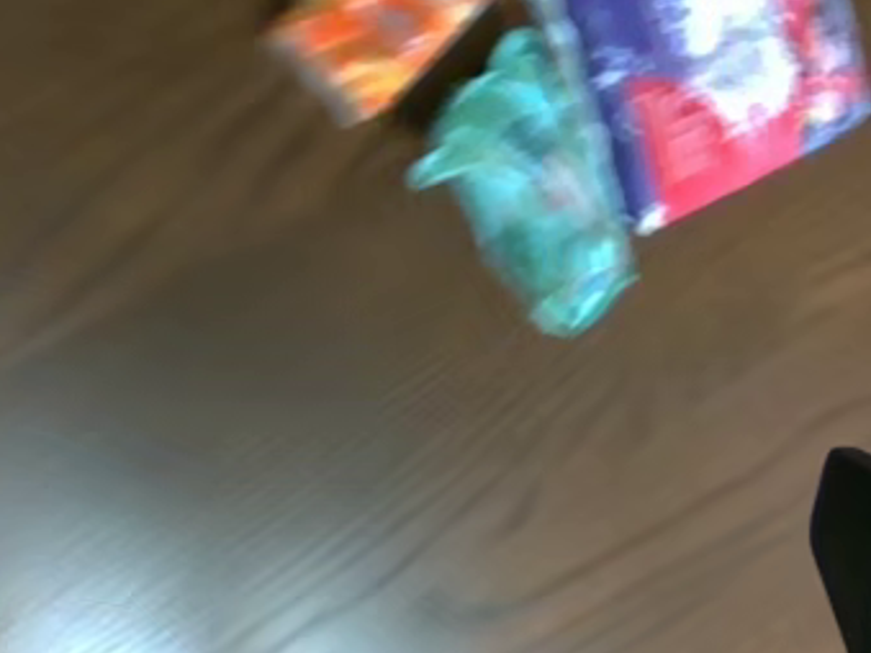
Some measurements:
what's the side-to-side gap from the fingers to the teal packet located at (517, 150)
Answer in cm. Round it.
Something like 6 cm to the right.
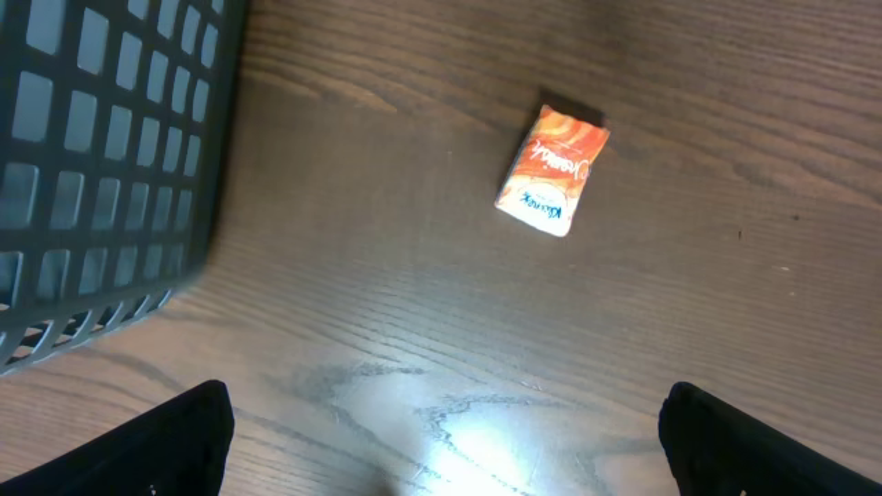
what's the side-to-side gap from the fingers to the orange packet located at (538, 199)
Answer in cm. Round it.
Something like 6 cm to the right.
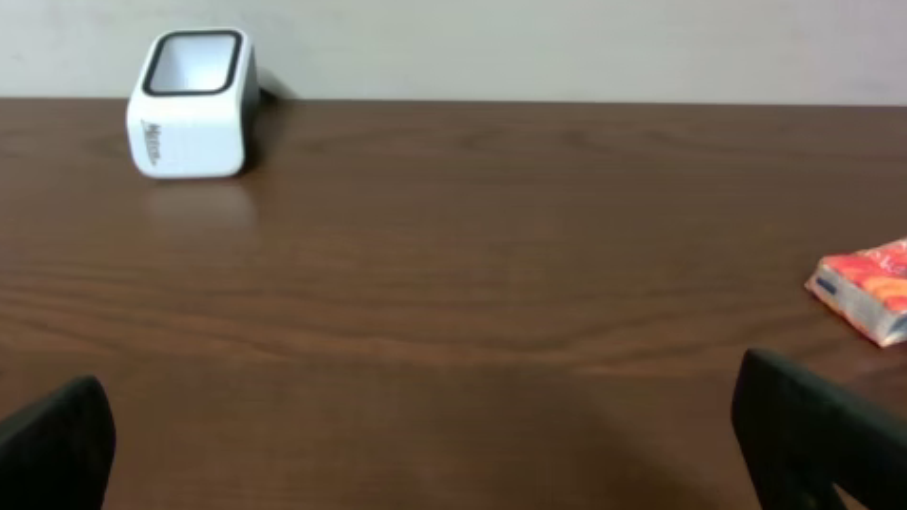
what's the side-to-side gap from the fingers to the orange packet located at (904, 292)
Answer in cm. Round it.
Something like 26 cm to the right.
